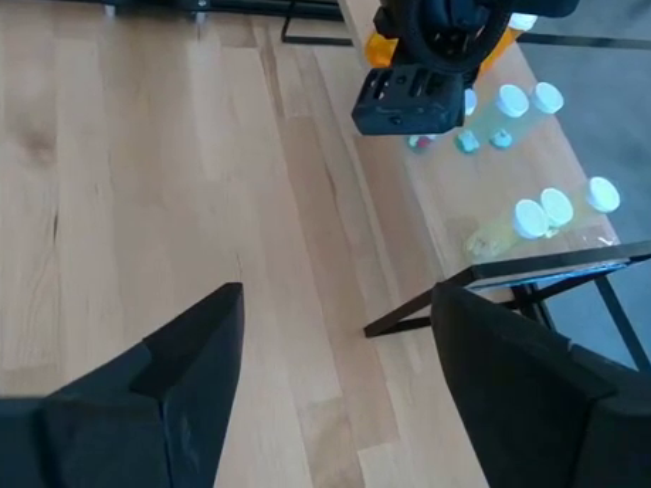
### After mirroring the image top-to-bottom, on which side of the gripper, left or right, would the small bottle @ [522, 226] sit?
right

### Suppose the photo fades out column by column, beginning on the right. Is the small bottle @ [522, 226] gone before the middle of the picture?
yes

